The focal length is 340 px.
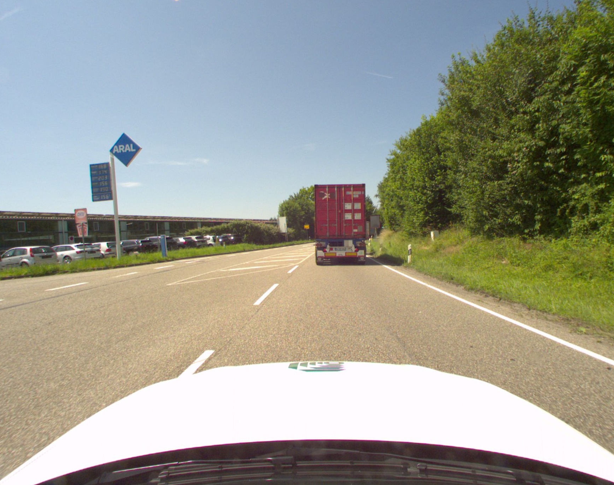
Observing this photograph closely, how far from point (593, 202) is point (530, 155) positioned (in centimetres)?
235

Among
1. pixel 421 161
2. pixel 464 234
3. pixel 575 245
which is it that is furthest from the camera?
pixel 421 161

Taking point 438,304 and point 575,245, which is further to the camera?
point 575,245

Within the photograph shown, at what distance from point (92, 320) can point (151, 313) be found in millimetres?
1003

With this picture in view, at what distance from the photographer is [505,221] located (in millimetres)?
13538

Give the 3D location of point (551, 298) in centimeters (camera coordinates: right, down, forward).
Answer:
(495, 110, 687)

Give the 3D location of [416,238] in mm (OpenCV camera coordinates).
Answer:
(8640, -373, 26880)

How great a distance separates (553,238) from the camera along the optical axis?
11815mm

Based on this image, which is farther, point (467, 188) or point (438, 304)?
point (467, 188)

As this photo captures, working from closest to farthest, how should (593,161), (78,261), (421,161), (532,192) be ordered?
1. (593,161)
2. (532,192)
3. (78,261)
4. (421,161)

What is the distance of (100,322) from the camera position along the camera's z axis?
20.7 feet

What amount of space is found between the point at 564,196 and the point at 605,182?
136cm

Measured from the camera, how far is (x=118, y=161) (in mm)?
21008

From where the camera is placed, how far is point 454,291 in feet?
29.8

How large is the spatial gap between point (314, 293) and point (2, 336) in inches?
235

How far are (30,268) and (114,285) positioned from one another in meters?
8.77

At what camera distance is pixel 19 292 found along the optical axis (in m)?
11.2

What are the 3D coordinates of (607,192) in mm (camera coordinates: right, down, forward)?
(8814, -1438, 9861)

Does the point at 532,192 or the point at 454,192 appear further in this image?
the point at 454,192

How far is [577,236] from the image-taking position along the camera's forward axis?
10435 millimetres

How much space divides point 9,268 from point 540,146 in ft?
79.5

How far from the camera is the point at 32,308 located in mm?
7846

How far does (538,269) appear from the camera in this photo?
10190 millimetres
